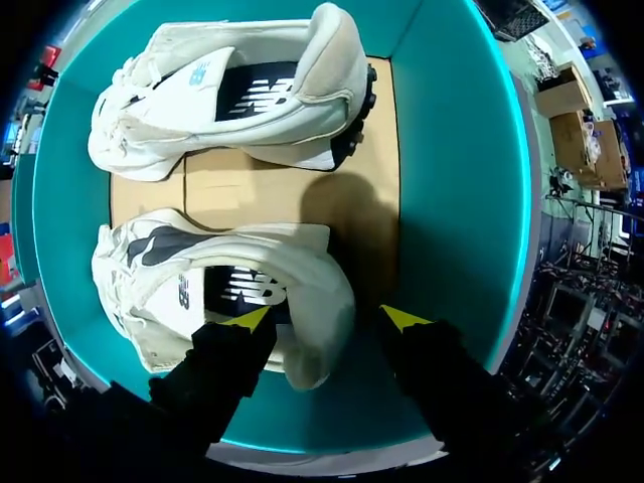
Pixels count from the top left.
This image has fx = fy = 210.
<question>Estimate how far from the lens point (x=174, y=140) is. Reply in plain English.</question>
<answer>About 8.3 cm.</answer>
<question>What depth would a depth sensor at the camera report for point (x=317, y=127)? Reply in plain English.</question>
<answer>The depth is 10.5 cm.</answer>
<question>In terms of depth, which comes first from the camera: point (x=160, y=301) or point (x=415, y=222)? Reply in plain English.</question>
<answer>Point (x=160, y=301) is closer.</answer>
